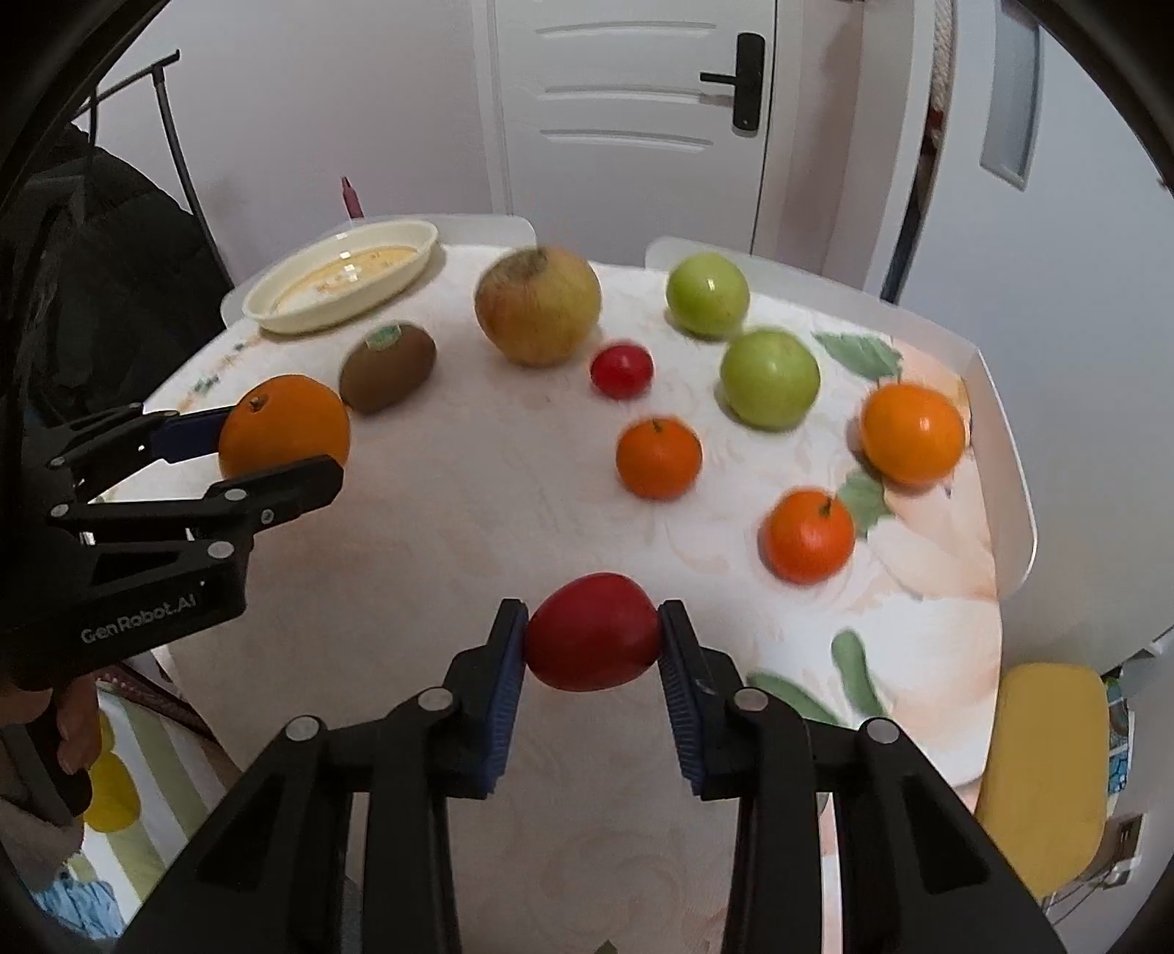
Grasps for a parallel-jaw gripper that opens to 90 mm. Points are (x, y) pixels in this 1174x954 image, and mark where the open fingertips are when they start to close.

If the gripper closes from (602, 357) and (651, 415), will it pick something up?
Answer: No

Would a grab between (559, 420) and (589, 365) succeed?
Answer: No

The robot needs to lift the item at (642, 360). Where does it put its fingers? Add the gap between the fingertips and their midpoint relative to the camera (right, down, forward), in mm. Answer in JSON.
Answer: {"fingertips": [[580, 403], [664, 368]], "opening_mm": 55, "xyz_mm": [19, -61, 230]}

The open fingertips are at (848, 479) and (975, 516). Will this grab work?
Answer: No

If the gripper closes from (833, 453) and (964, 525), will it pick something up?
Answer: No

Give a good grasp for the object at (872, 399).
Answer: [[840, 399], [965, 492]]

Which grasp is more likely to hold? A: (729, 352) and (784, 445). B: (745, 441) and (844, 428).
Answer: A

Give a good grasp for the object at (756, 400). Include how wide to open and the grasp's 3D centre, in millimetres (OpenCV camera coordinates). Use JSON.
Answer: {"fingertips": [[691, 365], [838, 424]], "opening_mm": 83, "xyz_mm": [90, -54, 212]}

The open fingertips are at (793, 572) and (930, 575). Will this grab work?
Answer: No

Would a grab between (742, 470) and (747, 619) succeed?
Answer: No

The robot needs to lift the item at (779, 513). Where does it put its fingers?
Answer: [[744, 506], [858, 588]]

